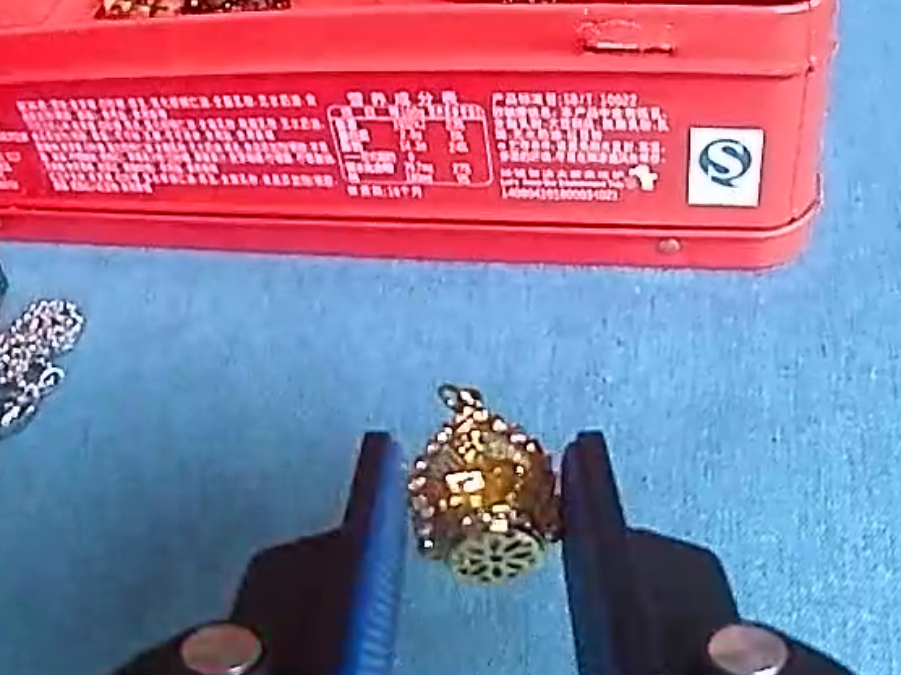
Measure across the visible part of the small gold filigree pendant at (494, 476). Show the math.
Real span: about 2.2 cm
Endpoints: (457, 577), (515, 422)
Span in the image = sqrt((515 - 457)^2 + (577 - 422)^2) = 165 px
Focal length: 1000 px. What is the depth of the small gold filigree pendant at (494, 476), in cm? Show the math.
Depth = focal length * real span / span in the image = 1000 * 2.2 / 165 = 13.3 cm
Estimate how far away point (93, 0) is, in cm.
35.0
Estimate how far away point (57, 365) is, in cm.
22.4
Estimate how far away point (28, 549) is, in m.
0.19
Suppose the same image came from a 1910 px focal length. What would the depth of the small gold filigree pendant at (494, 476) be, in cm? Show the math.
Depth = focal length * real span / span in the image = 1910 * 2.2 / 165 = 25.5 cm
